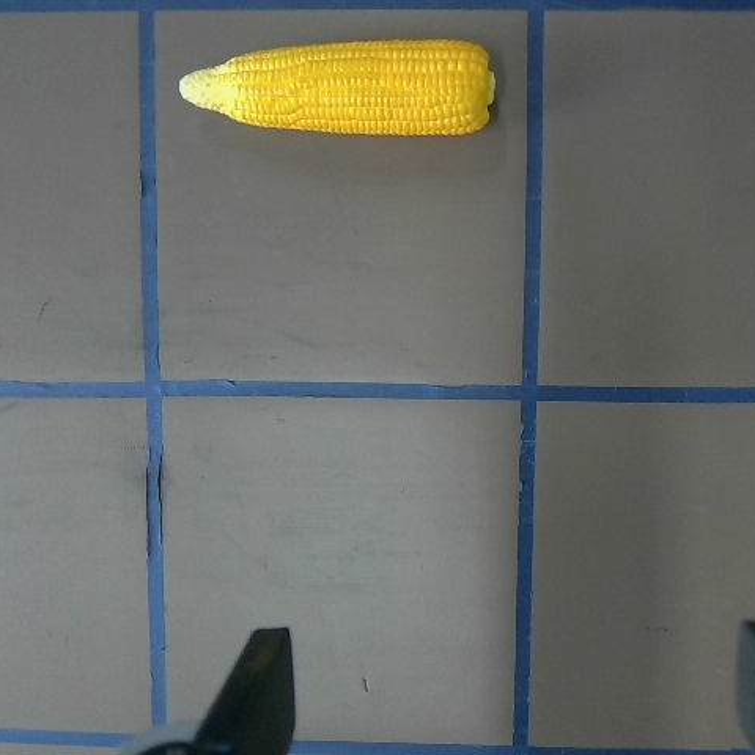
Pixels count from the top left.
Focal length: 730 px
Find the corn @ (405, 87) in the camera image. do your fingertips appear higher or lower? Lower
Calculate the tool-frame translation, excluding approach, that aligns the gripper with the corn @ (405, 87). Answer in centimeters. Left 3.9 centimeters / up 19.3 centimeters
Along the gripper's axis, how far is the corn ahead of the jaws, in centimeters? Approximately 26.3 centimeters
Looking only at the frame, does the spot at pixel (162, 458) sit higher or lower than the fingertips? Higher
